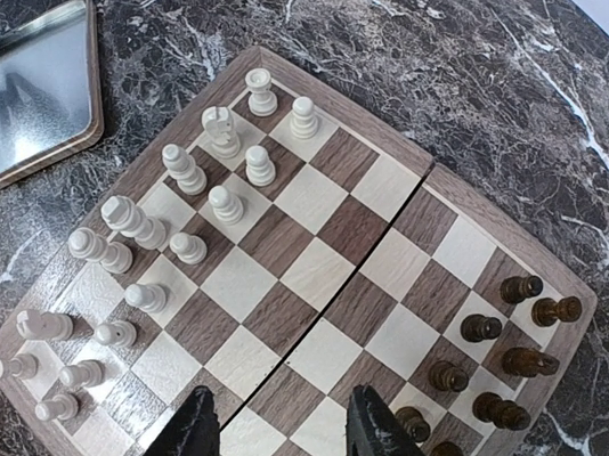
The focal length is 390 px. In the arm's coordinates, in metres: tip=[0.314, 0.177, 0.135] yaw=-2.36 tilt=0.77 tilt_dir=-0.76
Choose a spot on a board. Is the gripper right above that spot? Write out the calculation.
Board: pixel (321, 275)
Spot straight below the gripper: (289, 370)
Gap right in the picture ≈ 0.017 m
Gap up in the picture ≈ 0.050 m
Picture right, in the arm's axes = (cos(yaw), sin(yaw)) = (cos(-2.36), sin(-2.36)) = (-0.710, -0.704)
Picture up, in the arm's axes = (-sin(yaw), cos(yaw)) = (0.704, -0.710)
Move = gap right * picture right + gap up * picture up = 0.017 * (-0.710, -0.704) + 0.050 * (0.704, -0.710) = (0.023, -0.047) m
Target = tip + move = (0.314, 0.177) + (0.023, -0.047) = (0.337, 0.130) m
Distance to move = sqrt(0.023^2 + (-0.047)^2) = 0.052 m
Lined up (within 0.02 m)? 0.052 >= 0.02, so no
